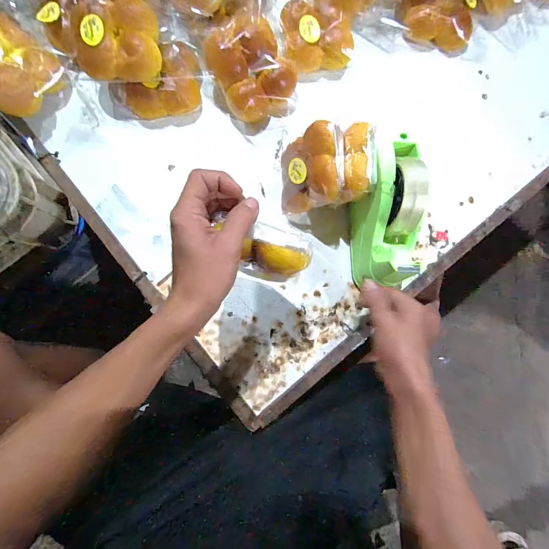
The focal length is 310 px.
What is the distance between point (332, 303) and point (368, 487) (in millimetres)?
238

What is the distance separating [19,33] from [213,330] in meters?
0.456

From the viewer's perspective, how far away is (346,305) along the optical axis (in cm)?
45.7

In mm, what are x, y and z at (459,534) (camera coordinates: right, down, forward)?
(158, 223, 263)

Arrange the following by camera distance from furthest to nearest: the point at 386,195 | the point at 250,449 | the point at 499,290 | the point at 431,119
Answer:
the point at 499,290, the point at 431,119, the point at 250,449, the point at 386,195

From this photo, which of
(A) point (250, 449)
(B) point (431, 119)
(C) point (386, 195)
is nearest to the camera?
(C) point (386, 195)

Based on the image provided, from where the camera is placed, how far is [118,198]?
432 millimetres

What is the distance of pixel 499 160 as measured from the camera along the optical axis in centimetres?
50.2

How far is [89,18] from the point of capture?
0.370 metres

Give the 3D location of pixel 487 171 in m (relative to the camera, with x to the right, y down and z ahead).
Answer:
(0.347, -0.168, 0.500)

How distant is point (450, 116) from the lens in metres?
0.508

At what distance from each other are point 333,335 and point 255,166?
10.90 inches

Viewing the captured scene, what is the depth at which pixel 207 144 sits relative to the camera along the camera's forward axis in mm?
452

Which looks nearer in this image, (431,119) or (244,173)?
(244,173)

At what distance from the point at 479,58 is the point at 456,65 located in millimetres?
42

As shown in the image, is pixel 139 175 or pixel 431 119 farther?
pixel 431 119

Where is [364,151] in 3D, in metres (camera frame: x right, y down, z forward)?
(0.107, -0.147, 0.366)

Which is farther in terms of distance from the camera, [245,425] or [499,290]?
[499,290]

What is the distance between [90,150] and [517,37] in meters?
0.712

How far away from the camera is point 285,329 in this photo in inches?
17.65

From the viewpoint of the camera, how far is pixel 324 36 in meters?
0.443

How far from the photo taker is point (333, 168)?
37.0cm

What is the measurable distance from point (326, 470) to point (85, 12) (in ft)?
2.138
